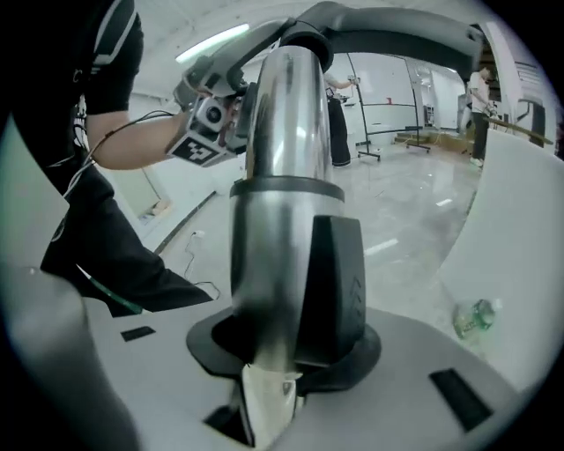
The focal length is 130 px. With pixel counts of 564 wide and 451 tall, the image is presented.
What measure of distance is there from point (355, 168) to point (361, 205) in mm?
1040

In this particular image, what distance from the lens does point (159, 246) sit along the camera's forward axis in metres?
1.580

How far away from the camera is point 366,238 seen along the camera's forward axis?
2.247 ft

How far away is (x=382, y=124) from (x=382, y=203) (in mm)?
3380

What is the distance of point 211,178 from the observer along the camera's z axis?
2.946 meters

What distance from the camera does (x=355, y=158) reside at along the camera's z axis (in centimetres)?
207.6

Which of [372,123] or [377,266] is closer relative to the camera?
[377,266]

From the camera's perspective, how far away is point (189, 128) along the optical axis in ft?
0.314

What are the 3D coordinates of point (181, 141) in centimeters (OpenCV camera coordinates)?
(-10.6, -8.9, 10.2)

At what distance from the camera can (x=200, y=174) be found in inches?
106.54

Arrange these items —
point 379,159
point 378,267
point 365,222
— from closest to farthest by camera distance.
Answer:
point 378,267, point 365,222, point 379,159

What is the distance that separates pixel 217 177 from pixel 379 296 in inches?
136.26

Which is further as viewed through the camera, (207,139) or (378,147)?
(378,147)

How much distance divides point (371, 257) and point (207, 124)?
0.739 metres

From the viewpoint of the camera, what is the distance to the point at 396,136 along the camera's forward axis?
2.491 m

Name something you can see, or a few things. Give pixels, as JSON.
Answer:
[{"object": "green bottle", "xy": [476, 318]}]

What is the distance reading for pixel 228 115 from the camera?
120 millimetres

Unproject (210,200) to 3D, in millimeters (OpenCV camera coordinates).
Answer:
(-1773, -656, 2923)
